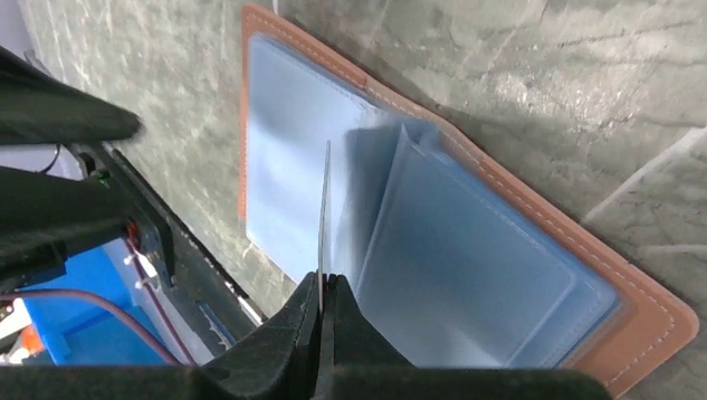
From the camera, how far is the point at [25, 222]? Roughly is fine.
=> roughly 6 inches
How far is the point at [25, 222] away from the point at [441, 352]? Roughly is fine.
=> roughly 5 inches
Measure how far the point at [629, 10] and the point at [433, 56] are from each other. Roughly is fine.
=> roughly 2 inches
Which is the more distant of the point at [669, 64] and the point at [537, 288]?
=> the point at [537, 288]
Could you estimate how far the point at [189, 30] is from the camera? Roughly is fine.
=> roughly 9 inches
I'm wondering how far the point at [537, 288] is from the point at [189, 30]. Roughly is fine.
=> roughly 8 inches
